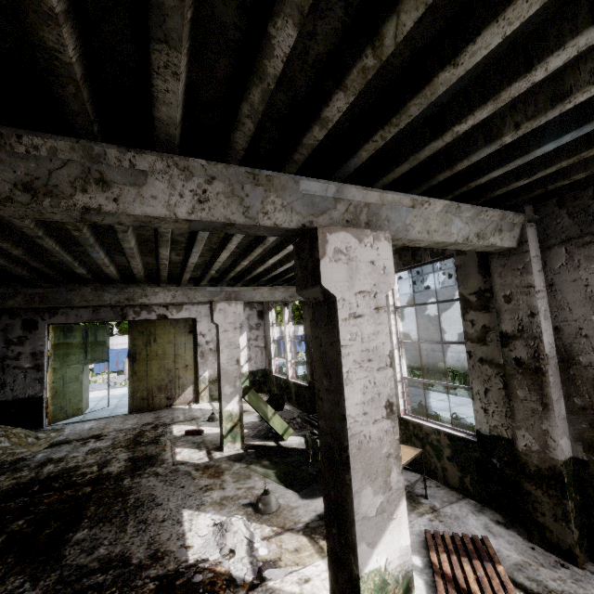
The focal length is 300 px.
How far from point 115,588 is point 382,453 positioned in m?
3.89

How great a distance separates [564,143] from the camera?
2.88m

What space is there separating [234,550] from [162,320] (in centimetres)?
1089

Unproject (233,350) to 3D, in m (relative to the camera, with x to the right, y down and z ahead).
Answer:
(-1.73, 1.46, 8.10)

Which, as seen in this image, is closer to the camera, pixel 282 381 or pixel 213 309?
pixel 213 309

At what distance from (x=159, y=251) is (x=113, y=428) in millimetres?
8679

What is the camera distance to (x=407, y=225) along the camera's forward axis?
320cm

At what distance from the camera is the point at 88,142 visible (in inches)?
75.5

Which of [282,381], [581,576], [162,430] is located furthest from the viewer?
[282,381]

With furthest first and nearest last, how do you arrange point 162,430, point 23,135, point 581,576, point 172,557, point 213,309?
1. point 162,430
2. point 213,309
3. point 172,557
4. point 581,576
5. point 23,135

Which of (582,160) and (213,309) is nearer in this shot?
(582,160)

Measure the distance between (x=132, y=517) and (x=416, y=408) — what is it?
26.9 ft

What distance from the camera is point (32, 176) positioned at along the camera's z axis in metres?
1.88

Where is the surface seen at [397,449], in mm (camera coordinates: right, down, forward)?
(907, 1375, 2674)

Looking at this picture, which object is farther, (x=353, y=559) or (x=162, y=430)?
(x=162, y=430)

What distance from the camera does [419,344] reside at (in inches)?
733

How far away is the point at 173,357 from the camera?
13406 millimetres

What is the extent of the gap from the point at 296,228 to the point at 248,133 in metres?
0.85

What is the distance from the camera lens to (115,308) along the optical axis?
12477 millimetres

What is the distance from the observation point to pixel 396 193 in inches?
118

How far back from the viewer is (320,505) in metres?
5.12

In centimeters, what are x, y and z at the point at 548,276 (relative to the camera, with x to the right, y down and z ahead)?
(334, -28, 394)

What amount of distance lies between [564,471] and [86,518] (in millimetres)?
7343
